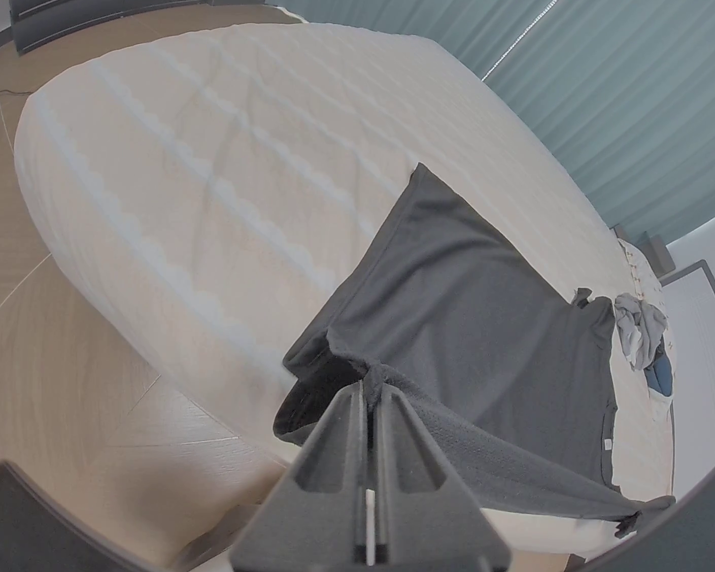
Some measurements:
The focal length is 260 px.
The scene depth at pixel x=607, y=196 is 117.2 cm.
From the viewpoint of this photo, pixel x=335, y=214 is 24.2 cm away.
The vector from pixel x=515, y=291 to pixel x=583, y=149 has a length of 152.0 cm.
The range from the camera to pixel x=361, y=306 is 21.4 cm.
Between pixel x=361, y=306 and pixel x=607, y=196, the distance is 191.1 cm.
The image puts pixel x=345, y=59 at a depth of 39.1 cm.
